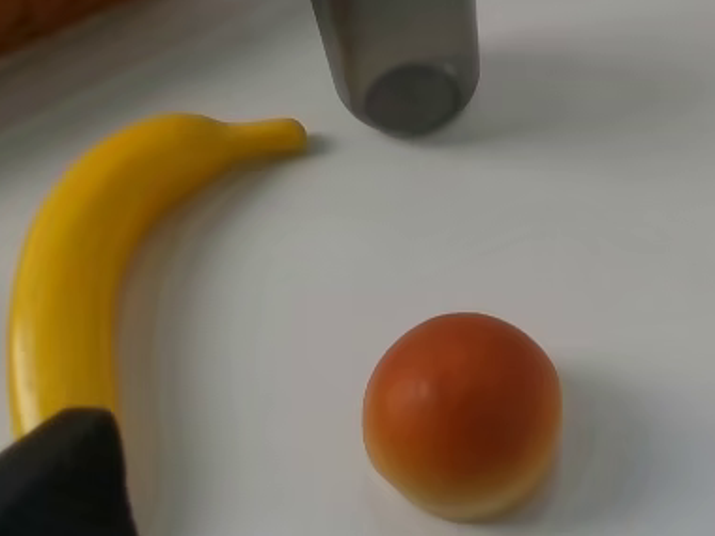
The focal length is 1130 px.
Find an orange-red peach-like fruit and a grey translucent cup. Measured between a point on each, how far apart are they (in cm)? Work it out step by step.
Orange-red peach-like fruit: pixel (461, 414), depth ≈ 34.6 cm
Grey translucent cup: pixel (386, 2), depth ≈ 43.7 cm
Difference in the image plane ≈ 14.2 cm
Depth difference = 43.7 - 34.6 = 9.1 cm
Distance = sqrt(difference in the image plane^2 + depth difference^2) = sqrt(14.2^2 + 9.1^2) = 16.9 cm
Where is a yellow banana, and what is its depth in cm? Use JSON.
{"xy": [89, 236], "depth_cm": 41.0}
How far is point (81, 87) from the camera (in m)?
0.526
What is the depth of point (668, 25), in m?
0.543
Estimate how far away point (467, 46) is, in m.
0.487
